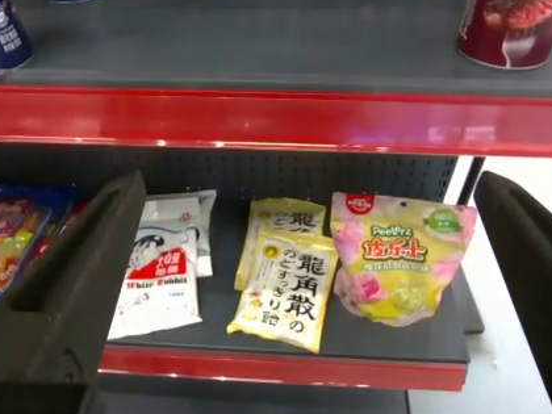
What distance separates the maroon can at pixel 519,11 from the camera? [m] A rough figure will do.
0.28 meters
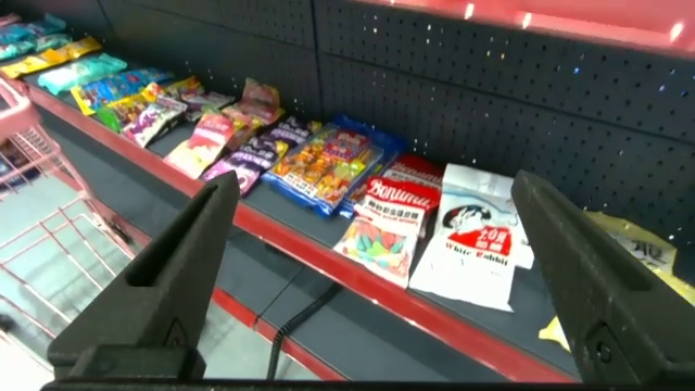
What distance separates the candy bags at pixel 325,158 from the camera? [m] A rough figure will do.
0.68 meters
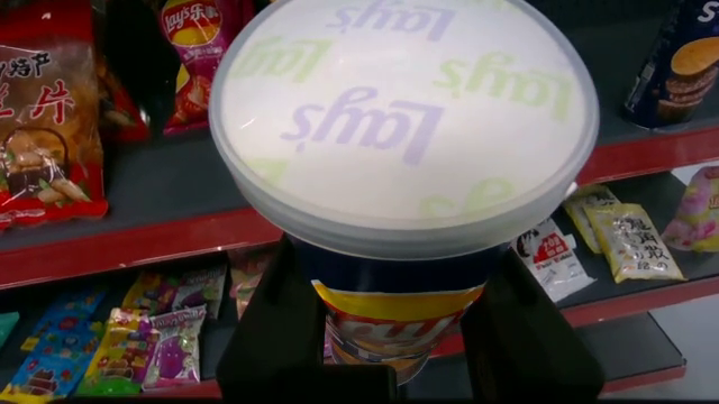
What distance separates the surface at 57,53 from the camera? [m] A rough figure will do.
0.41 meters
